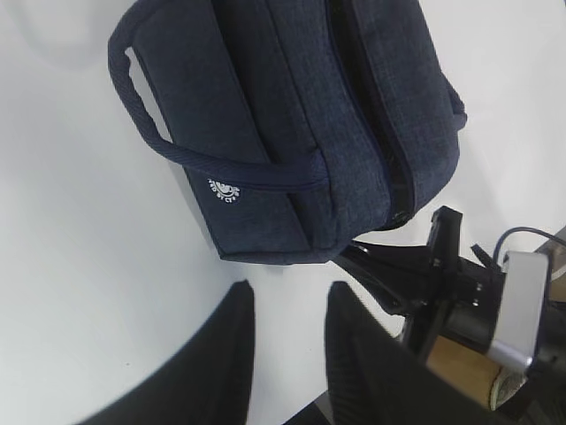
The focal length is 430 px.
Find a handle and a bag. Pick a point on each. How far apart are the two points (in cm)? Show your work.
Handle: pixel (303, 174), depth: about 23.3 cm
Bag: pixel (313, 112), depth: about 23.0 cm
Gap in the image plane: about 3.3 cm
Depth gap = 23.3 - 23.0 = 0.3 cm
Distance = sqrt(gap in the image plane^2 + depth gap^2) = sqrt(3.3^2 + 0.3^2) = 3.3 cm
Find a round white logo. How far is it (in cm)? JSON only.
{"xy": [228, 194], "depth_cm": 31.0}
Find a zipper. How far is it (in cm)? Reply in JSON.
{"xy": [348, 43], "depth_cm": 25.8}
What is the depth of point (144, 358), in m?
0.355
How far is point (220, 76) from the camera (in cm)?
25.1
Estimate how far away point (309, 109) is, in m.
0.230
